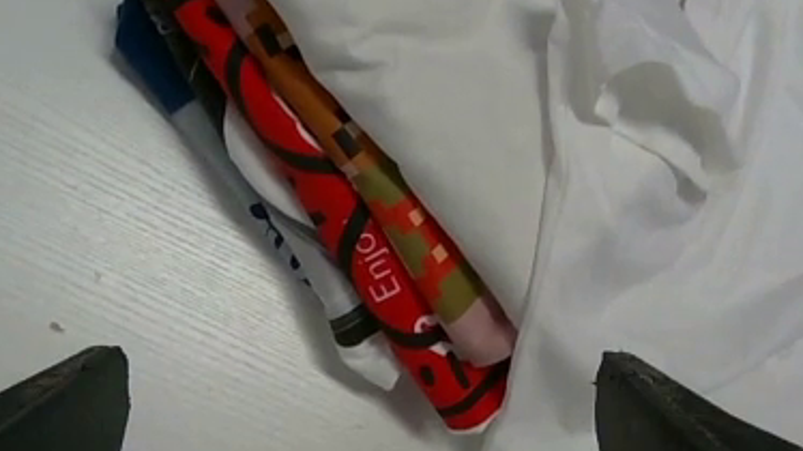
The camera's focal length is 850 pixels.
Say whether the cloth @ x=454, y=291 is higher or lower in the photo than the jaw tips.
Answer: Higher.
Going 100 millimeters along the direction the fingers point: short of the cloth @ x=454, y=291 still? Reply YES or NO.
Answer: YES.
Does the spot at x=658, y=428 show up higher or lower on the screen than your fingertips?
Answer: Lower.
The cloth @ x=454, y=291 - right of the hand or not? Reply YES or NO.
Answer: YES.
